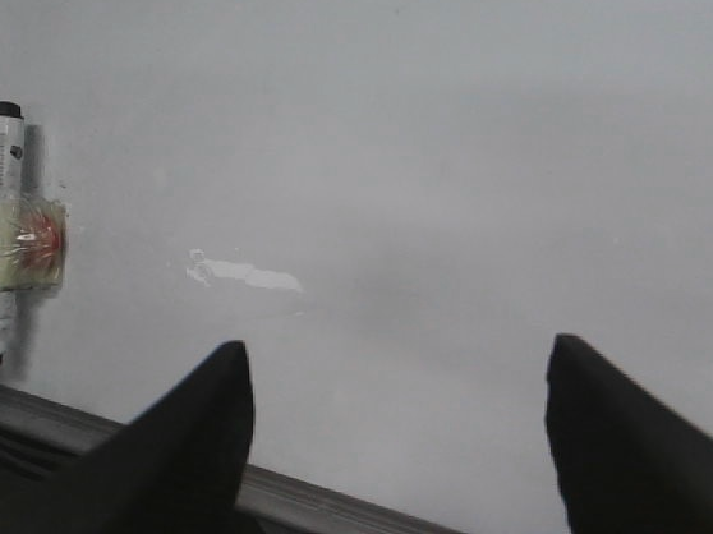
### How much space is there between your fingertips and the marker seen at (5, 254)?
1) 28 centimeters
2) 250 centimeters
3) 120 centimeters
4) 58 centimeters
1

